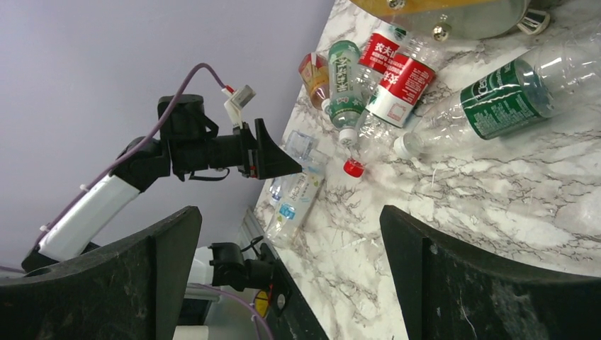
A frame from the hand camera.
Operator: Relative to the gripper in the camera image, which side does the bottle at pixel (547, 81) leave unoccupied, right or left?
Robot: left
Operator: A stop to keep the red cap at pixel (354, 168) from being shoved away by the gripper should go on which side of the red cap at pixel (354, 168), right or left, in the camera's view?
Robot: right
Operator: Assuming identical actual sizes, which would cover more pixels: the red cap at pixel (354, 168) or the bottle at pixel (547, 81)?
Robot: the bottle
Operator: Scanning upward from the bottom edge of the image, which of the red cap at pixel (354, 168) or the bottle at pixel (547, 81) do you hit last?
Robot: the bottle
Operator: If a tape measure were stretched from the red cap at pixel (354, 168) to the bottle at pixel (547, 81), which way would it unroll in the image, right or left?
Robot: right
